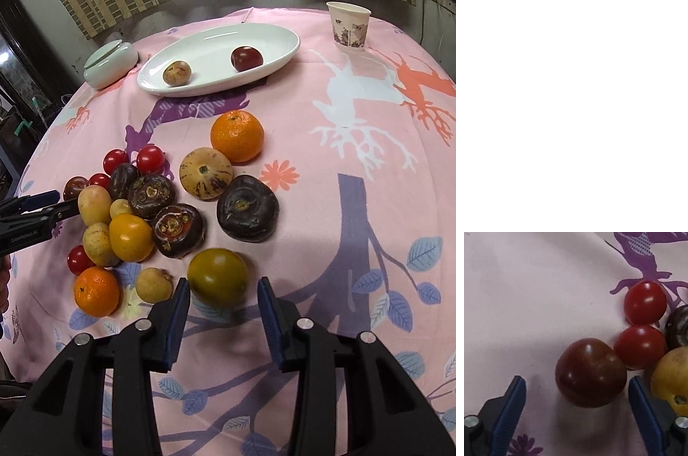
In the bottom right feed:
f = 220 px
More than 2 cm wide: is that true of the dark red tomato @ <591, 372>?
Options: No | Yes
Yes
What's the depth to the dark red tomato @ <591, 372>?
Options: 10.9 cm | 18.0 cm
10.9 cm
